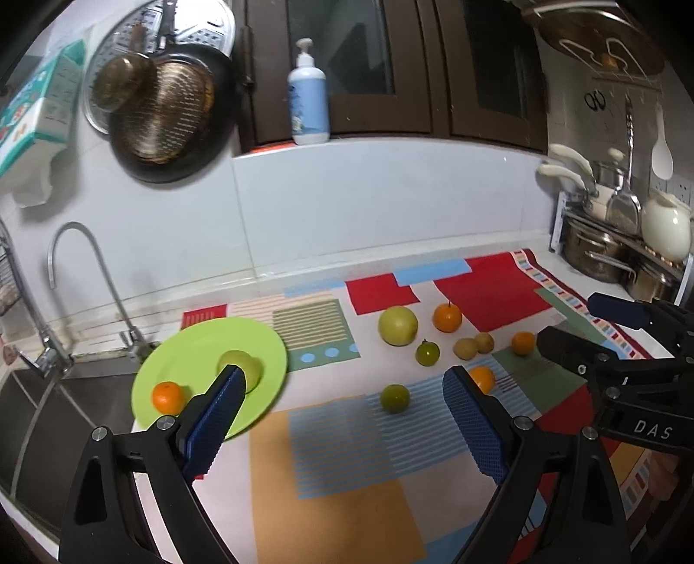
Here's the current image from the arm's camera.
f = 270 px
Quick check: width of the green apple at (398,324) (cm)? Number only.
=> 4.9
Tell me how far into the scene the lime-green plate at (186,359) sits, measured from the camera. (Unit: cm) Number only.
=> 32.3
